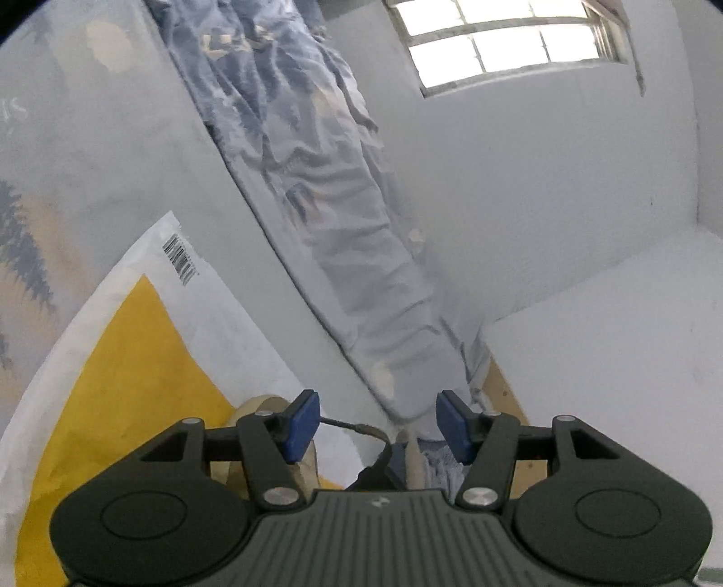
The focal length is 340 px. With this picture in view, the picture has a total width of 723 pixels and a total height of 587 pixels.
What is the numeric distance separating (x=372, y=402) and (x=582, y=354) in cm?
115.0

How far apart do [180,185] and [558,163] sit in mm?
1557

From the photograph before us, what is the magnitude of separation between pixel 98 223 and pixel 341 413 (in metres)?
0.422

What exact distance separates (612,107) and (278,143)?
162.4 centimetres

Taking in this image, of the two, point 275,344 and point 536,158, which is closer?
point 275,344

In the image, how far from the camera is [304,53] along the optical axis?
597 millimetres

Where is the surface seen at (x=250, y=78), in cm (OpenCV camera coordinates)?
(-24.0, -44.3, 47.7)

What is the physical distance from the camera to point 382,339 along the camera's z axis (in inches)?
34.50

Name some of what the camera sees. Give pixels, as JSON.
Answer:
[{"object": "lace", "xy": [357, 427]}]

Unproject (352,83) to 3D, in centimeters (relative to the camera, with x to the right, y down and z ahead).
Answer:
(-8.9, -74.8, 89.3)

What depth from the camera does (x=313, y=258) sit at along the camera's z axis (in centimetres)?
67.4

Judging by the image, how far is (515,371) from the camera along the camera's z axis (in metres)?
1.452

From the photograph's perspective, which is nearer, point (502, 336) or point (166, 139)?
point (166, 139)

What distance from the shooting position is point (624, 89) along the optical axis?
3.484 feet

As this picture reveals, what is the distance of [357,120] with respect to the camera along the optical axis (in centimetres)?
91.1

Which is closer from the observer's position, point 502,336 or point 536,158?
point 536,158

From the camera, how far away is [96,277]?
14.2 centimetres

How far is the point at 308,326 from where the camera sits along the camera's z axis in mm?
515
